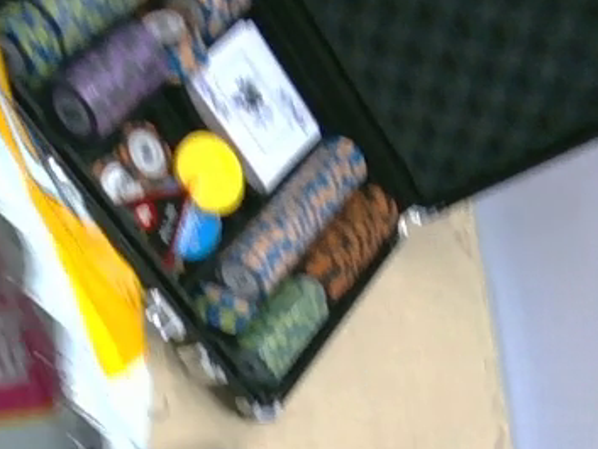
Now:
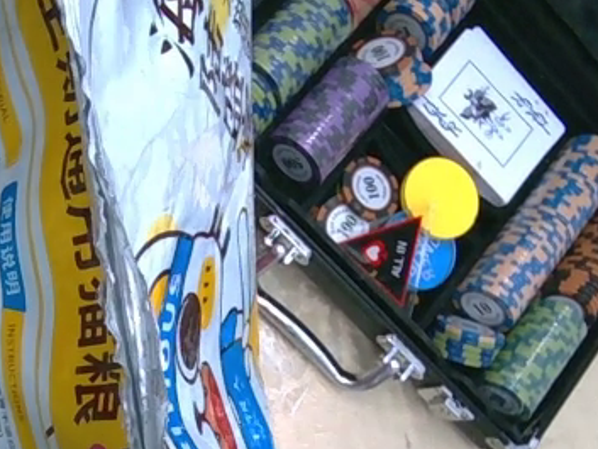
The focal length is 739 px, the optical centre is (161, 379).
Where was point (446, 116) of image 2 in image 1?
[218, 98]
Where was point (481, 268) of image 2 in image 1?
[241, 241]
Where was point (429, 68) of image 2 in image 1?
[206, 49]
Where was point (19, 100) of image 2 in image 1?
out of view
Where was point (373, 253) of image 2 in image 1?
[144, 214]
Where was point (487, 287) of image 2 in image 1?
[245, 260]
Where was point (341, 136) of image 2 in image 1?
[120, 93]
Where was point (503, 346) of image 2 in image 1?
[256, 317]
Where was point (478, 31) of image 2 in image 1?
[251, 25]
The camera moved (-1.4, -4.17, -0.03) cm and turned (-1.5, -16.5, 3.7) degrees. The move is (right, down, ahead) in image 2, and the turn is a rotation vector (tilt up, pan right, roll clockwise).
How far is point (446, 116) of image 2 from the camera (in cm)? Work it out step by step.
In image 1: (218, 98)
Lens distortion: small
Corrected for the turn = (218, 98) rotated by (1.5, 16.5, -3.7) degrees = (424, 46)
Disparity in y = 46 − 116 = -70 px
Pixels from centre = 46 − 379 = -333 px
Depth = (focal length × move down − pixels from centre × move ahead) ÷ disparity = (739 × (-4.17) − (-333) × (-0.03)) ÷ (-70) = (-3081.63 − 9.99) ÷ (-70) = -3091.62 ÷ (-70) = 44.2 cm
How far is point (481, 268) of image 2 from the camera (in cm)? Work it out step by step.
In image 1: (241, 241)
Lens distortion: small
Corrected for the turn = (241, 241) rotated by (1.5, 16.5, -3.7) degrees = (460, 197)
Disparity in y = 197 − 268 = -71 px
Pixels from centre = 197 − 379 = -182 px
Depth = (focal length × move down − pixels from centre × move ahead) ÷ disparity = (739 × (-4.17) − (-182) × (-0.03)) ÷ (-71) = (-3081.63 − 5.46) ÷ (-71) = -3087.09 ÷ (-71) = 43.5 cm
